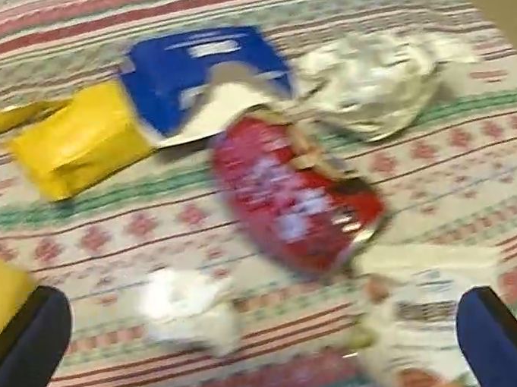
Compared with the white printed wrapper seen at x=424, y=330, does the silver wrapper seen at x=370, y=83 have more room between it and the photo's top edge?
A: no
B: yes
A
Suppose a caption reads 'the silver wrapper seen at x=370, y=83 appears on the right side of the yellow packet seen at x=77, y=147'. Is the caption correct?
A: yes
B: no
A
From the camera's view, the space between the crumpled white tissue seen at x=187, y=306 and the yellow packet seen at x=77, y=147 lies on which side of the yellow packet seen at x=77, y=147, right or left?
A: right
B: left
A
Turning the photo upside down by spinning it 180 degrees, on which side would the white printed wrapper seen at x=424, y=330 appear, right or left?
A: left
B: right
A
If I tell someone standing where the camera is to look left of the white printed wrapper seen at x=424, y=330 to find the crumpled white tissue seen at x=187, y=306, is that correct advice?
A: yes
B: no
A
